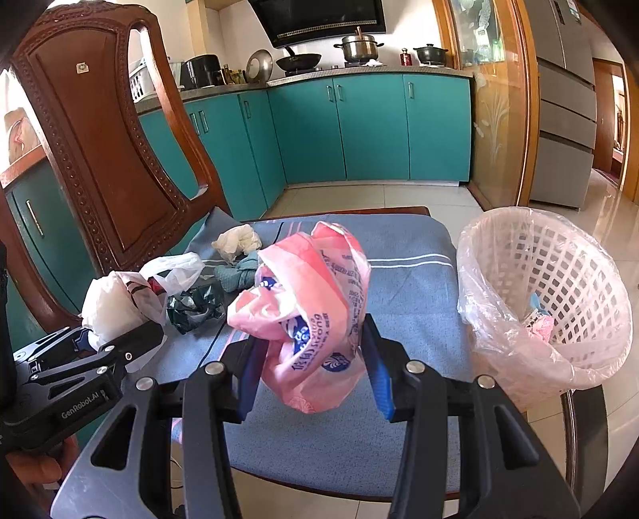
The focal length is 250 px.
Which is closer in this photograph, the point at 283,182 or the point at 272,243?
the point at 272,243

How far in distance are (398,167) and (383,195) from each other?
235 mm

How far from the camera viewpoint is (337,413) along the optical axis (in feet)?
0.58

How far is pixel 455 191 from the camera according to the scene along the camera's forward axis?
4.508 feet

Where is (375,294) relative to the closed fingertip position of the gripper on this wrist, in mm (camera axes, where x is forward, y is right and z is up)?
(145, 66, -3)

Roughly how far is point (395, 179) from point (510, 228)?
4.354 feet

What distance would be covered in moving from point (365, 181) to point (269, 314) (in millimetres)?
1605

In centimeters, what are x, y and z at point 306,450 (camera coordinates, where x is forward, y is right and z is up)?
(15.1, -0.7, -15.0)

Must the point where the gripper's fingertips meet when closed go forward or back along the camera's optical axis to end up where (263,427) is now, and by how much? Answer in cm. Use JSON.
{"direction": "forward", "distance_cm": 4.3}

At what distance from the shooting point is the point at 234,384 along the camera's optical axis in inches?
2.74

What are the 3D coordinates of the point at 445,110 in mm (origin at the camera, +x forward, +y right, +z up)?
(1123, 769, 889)

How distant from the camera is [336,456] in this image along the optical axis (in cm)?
14.3

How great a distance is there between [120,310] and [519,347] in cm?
29.0

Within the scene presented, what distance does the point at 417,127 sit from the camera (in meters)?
1.25

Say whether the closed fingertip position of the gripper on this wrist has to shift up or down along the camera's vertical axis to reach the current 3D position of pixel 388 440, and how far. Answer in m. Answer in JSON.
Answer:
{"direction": "down", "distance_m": 0.104}

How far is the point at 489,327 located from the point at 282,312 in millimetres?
176

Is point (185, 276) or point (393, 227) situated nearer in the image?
point (185, 276)

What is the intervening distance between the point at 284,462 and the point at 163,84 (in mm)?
570

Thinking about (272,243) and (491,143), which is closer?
(272,243)

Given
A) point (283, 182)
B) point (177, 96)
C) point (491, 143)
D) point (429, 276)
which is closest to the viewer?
point (429, 276)

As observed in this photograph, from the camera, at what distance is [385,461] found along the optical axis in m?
0.13

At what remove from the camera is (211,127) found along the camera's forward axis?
34.07 inches

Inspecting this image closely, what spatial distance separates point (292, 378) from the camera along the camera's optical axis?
0.313 ft

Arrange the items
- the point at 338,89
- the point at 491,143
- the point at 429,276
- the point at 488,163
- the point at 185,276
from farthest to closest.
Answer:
the point at 338,89
the point at 488,163
the point at 491,143
the point at 429,276
the point at 185,276

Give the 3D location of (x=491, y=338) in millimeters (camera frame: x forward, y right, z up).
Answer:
(158, 145, -66)

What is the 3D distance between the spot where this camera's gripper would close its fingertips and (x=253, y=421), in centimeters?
12.9

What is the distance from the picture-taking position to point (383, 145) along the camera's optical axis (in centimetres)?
137.0
